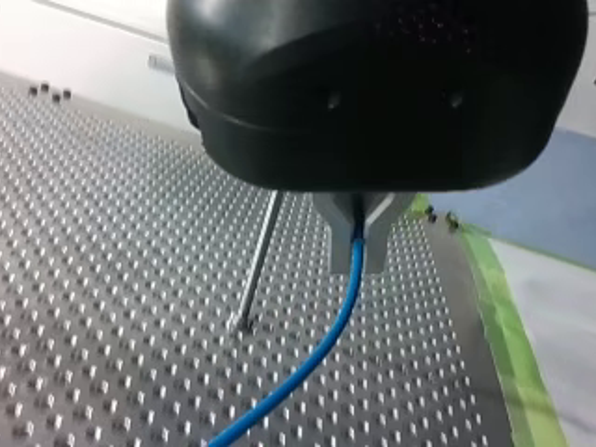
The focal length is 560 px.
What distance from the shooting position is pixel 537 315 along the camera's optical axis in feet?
1.83

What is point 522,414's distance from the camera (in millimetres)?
393

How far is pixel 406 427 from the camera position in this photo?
347 millimetres

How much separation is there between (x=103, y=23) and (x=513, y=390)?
3.503 feet

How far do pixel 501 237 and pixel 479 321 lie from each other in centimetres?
29.0

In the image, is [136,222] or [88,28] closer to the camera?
[136,222]

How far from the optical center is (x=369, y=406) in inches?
13.88

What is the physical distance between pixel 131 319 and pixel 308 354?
0.12 m

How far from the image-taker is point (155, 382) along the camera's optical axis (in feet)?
1.05

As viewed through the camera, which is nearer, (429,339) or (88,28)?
(429,339)

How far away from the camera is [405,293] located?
0.51 m

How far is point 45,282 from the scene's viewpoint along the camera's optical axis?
0.38 m

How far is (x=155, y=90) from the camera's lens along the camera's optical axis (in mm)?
1207

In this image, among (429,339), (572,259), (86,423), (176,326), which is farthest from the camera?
(572,259)

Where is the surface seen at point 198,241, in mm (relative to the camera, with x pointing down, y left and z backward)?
(15, 86, -492)

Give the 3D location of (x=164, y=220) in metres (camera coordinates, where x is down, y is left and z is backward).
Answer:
(-0.002, 0.118, -0.505)

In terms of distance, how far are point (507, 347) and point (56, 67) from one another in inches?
42.90

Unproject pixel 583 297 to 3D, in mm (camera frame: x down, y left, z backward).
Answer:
(86, -333, -651)

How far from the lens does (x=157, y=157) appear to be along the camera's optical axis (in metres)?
0.64

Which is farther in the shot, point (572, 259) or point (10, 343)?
point (572, 259)

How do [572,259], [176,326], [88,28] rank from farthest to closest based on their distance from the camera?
[88,28]
[572,259]
[176,326]

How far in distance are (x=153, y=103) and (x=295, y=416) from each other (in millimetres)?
1010

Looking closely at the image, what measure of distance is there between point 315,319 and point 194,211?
17.8cm
